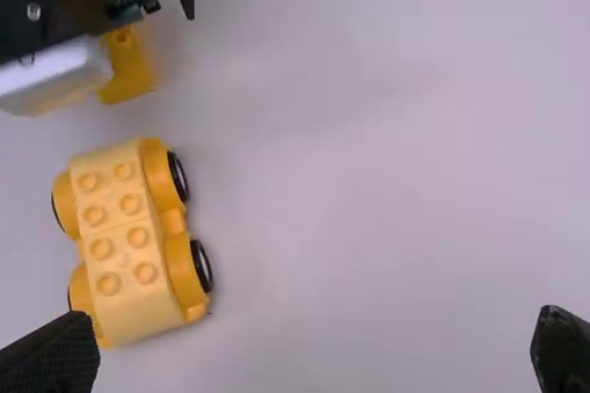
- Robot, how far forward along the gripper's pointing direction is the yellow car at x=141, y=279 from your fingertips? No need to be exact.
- 3 inches.
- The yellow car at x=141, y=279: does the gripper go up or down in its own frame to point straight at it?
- Down.
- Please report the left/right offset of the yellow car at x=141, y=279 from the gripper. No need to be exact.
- 3 inches left.
